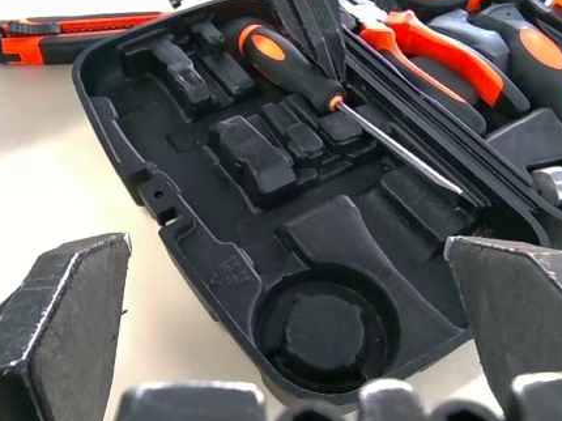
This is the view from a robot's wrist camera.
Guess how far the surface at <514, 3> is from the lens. 13.3 inches.
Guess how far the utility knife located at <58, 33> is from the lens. 12.0 inches.
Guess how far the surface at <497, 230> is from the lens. 9.5 inches.
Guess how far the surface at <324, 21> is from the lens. 10.8 inches.
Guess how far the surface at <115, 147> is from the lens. 9.7 inches.
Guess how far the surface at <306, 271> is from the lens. 8.5 inches.
